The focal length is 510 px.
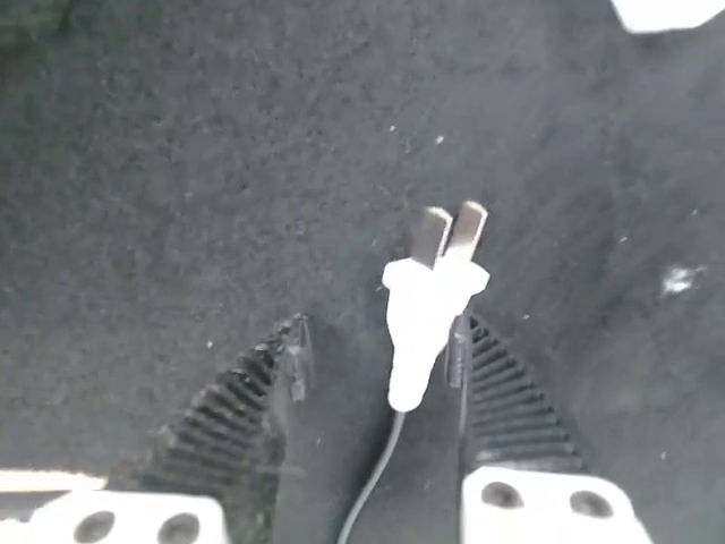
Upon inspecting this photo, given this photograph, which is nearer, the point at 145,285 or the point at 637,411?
the point at 145,285

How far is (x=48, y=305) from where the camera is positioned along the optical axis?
11.3 centimetres

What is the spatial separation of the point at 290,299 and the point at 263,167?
0.101ft

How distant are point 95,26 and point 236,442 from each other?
0.263 feet

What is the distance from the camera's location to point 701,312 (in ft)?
0.42

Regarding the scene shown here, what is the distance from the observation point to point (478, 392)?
0.318 ft

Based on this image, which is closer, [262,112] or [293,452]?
[262,112]

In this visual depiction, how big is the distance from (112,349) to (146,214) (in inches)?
1.32

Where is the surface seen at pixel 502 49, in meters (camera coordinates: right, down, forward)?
(0.029, -0.043, 0.104)

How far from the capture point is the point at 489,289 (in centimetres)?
12.2

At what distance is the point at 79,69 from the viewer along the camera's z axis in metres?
0.10

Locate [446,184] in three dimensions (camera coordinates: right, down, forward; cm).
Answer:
(2.0, -1.7, 11.2)

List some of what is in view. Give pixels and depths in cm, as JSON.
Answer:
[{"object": "two-prong plug", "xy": [433, 298], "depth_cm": 11.4}]

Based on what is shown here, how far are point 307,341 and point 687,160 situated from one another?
0.10m

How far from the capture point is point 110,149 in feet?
0.34

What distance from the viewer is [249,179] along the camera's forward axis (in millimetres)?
108

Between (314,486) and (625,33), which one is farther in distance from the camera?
(314,486)

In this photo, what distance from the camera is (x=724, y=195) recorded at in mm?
119
